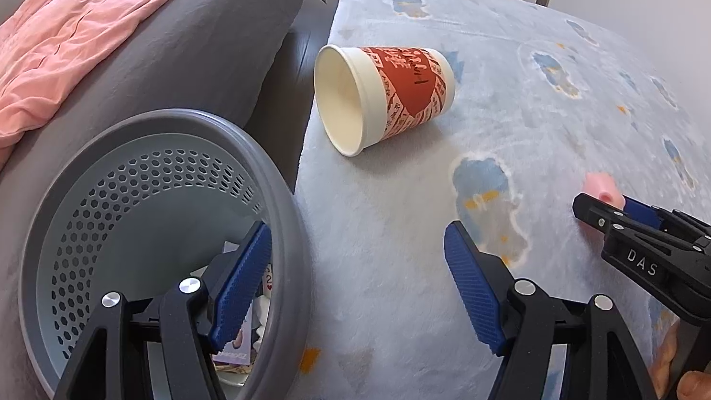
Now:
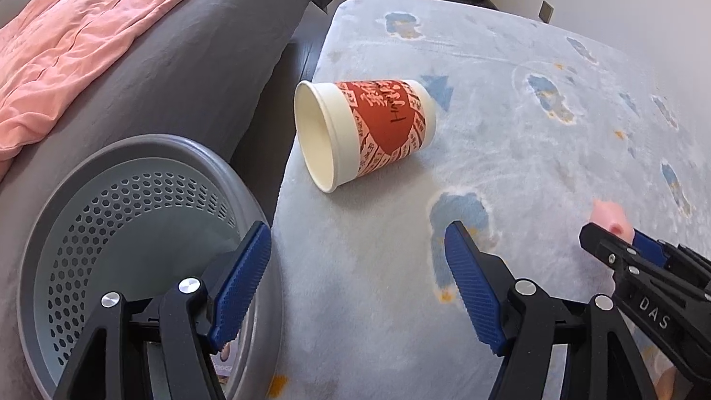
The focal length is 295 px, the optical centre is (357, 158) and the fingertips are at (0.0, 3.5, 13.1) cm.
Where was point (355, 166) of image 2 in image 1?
[381, 127]
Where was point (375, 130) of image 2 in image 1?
[401, 91]
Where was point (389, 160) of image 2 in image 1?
[412, 122]
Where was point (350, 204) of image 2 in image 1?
[375, 168]
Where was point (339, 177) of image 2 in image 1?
[366, 138]
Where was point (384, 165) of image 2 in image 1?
[407, 129]
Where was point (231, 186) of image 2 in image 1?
[253, 154]
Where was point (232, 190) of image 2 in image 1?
[254, 158]
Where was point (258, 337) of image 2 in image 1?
[285, 309]
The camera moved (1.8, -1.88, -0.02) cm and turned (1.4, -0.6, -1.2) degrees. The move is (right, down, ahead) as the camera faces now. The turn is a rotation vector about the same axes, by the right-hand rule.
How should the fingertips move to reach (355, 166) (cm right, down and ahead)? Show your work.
Same point in image 1: (381, 127)
Lens distortion: small
With the camera's turn undone = (381, 127) rotated by (-1.4, 0.6, 1.2) degrees = (385, 135)
Shift in y = 135 - 166 = -31 px
Pixels from centre = 135 - 158 = -23 px
Depth = (focal length * move down - pixels from centre * move ahead) / shift = (295 * (-1.88) - (-23) * (-0.02)) / (-31) = (-554.6 - 0.46) / (-31) = -555.06 / (-31) = 17.9 cm
Right of the camera = (x - centre x) * depth / focal length = (355 - 357) * 17.9 / 295 = -0.1 cm
Down from the camera = (y - centre y) * depth / focal length = (166 - 158) * 17.9 / 295 = 0.5 cm
Offset = (right, down, depth) - fingertips = (-0.1, 0.5, 17.9) - (0.0, 3.5, 13.1) = (-0.1, -3.0, 4.8) cm
Between the fingers? no
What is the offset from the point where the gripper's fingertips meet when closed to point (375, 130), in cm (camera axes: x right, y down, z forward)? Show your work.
Same point in image 1: (401, 91)
Lens distortion: small
With the camera's turn undone = (401, 91) rotated by (-1.4, 0.6, 1.2) degrees = (405, 99)
Shift in y = 99 - 130 = -31 px
Pixels from centre = 99 - 158 = -59 px
Depth = (focal length * move down - pixels from centre * move ahead) / shift = (295 * (-1.88) - (-59) * (-0.02)) / (-31) = (-554.6 - 1.18) / (-31) = -555.78 / (-31) = 17.9 cm
Right of the camera = (x - centre x) * depth / focal length = (375 - 357) * 17.9 / 295 = 1.1 cm
Down from the camera = (y - centre y) * depth / focal length = (130 - 158) * 17.9 / 295 = -1.7 cm
Offset = (right, down, depth) - fingertips = (1.1, -1.7, 17.9) - (0.0, 3.5, 13.1) = (1.1, -5.2, 4.8) cm
Between the fingers? no
